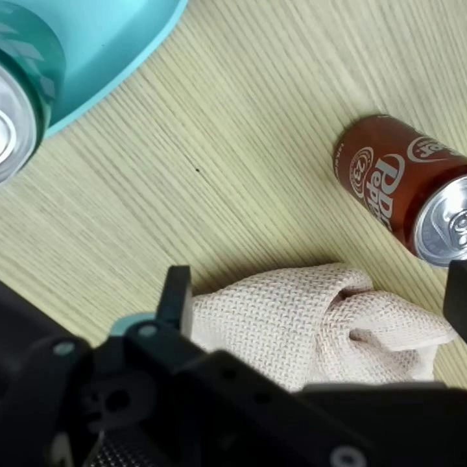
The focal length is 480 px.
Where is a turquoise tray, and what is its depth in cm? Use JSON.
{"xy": [115, 38], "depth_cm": 26.3}
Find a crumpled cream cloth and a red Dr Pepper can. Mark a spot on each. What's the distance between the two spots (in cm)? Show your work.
Crumpled cream cloth: at (277, 325), depth ≈ 34.0 cm
Red Dr Pepper can: at (414, 188), depth ≈ 24.4 cm
Offset across the image ≈ 10.7 cm
Depth offset = 34.0 - 24.4 = 9.6 cm
Distance = √(offset across the image² + depth offset²) = √(10.7² + 9.6²) = 14.4 cm
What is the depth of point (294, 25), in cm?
27.7
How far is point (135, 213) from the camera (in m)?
0.316
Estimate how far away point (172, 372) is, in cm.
9.7
